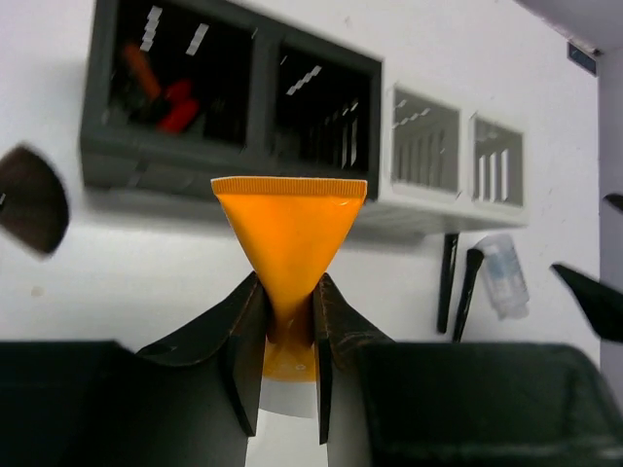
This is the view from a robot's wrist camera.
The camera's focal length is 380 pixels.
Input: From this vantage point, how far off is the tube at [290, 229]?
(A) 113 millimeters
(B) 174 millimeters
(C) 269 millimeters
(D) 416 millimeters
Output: (A) 113 millimeters
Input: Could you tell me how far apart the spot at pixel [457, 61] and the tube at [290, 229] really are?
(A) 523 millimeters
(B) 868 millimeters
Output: (A) 523 millimeters
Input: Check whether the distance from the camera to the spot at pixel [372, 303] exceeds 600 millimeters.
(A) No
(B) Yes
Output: (A) No
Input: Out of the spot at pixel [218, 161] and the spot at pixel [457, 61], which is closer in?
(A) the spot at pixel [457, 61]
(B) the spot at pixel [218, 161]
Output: (B) the spot at pixel [218, 161]
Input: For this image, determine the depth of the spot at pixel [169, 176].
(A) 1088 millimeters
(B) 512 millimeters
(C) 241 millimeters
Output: (C) 241 millimeters
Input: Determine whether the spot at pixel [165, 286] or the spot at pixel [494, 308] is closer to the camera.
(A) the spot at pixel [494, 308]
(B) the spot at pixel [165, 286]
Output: (B) the spot at pixel [165, 286]
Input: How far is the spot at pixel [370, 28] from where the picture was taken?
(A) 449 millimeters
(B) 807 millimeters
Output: (A) 449 millimeters
